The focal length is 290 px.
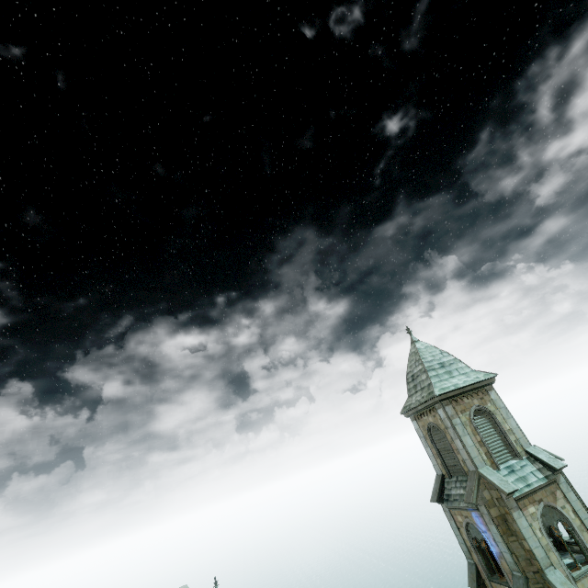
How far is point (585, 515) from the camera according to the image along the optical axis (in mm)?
17562

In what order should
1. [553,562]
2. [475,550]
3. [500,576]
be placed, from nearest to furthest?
[553,562] → [500,576] → [475,550]

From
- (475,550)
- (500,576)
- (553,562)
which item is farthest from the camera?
(475,550)

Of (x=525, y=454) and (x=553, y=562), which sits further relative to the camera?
(x=525, y=454)

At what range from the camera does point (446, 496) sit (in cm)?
2125

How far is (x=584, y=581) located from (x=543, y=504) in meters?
3.41

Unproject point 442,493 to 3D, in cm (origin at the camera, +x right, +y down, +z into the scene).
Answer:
(1091, 1470, 2162)

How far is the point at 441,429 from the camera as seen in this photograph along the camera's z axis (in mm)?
21562

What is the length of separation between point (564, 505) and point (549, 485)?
3.75 feet

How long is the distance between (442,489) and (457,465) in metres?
2.53

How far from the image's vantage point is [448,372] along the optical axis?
2314 cm

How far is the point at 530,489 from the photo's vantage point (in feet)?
58.2

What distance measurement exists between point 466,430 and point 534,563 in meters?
6.95

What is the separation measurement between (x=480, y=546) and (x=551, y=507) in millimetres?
6313

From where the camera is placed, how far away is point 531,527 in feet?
55.1

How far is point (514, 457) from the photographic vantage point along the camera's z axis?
1969 centimetres

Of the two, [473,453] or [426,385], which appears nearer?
[473,453]

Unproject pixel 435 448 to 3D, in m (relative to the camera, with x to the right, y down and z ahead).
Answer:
(10.85, 11.91, 22.61)

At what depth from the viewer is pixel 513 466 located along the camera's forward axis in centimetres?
1920

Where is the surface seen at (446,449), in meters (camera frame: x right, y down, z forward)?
(11.19, 11.40, 21.52)

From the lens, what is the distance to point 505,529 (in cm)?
1738

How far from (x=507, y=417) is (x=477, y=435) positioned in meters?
3.09

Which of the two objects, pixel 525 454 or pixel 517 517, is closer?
pixel 517 517
